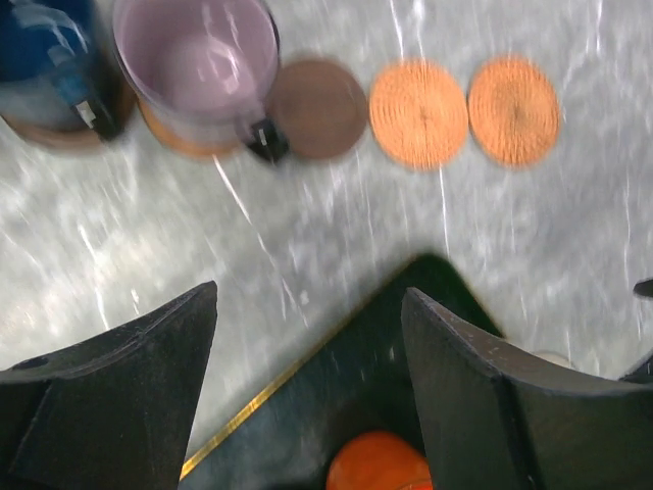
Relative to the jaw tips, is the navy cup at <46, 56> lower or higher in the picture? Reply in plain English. In the picture, the navy cup at <46, 56> appears higher than the jaw tips.
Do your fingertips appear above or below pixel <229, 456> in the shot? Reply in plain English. In the shot, the fingertips are above pixel <229, 456>.
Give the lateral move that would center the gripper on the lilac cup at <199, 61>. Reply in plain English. It's 86mm to the left.
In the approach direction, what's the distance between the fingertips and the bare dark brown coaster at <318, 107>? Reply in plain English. I'd say 216mm.
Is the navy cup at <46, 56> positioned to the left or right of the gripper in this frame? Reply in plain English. That's left.
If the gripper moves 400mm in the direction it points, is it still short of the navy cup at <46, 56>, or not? No.
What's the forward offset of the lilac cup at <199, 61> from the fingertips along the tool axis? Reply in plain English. Still 199mm.
